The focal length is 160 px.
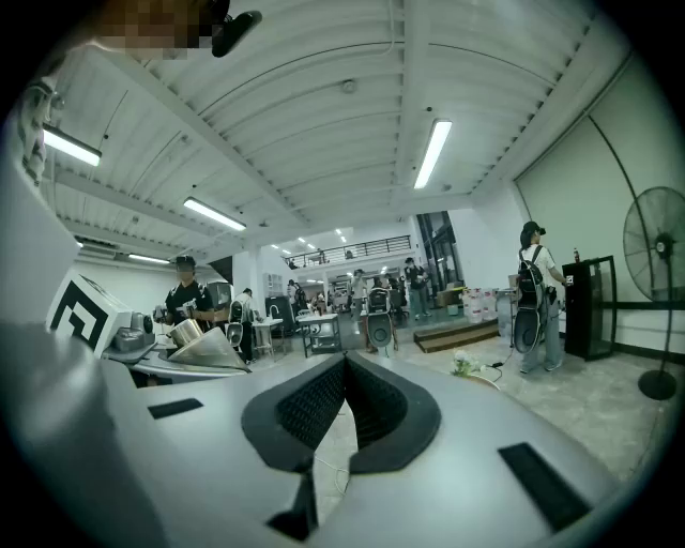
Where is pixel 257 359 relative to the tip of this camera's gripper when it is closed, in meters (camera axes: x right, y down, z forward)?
(-1.851, 1.752, 2.907)

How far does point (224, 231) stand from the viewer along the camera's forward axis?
3.05 m

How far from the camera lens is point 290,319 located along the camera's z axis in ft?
12.71

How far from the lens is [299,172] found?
198.8 centimetres

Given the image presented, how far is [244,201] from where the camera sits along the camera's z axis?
90.94 inches

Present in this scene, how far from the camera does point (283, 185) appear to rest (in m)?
2.18

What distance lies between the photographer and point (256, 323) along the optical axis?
299.9 centimetres

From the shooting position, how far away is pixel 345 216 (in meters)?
3.35

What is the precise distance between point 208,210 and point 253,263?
2.02m

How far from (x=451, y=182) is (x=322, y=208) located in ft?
8.25

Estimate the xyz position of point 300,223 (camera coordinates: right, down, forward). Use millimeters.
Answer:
(-884, -1052, 3130)

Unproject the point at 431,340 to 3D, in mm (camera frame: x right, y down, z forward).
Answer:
(1546, 1159, 2536)

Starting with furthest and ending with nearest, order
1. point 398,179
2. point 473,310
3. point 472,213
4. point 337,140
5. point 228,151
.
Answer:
point 472,213, point 473,310, point 398,179, point 337,140, point 228,151

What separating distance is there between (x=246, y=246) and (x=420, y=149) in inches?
164.57

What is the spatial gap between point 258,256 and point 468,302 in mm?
4918

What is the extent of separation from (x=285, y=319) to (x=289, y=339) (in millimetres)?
526

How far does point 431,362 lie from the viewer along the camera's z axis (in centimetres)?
197.9

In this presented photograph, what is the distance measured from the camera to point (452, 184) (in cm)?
252.7

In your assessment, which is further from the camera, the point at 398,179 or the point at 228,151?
the point at 398,179

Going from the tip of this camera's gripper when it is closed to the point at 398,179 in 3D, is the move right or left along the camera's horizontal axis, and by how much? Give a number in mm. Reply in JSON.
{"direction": "right", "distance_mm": 858}

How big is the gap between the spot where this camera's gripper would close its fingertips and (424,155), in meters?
2.17

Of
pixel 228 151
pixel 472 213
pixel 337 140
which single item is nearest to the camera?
pixel 228 151

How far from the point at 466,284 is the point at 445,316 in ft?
4.71

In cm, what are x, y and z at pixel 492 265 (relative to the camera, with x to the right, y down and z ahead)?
(316.7, -19.5, 273.0)

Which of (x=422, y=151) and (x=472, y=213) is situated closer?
(x=422, y=151)

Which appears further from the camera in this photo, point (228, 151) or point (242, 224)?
point (242, 224)

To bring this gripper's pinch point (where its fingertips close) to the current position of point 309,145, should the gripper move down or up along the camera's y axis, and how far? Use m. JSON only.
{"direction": "up", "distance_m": 1.553}
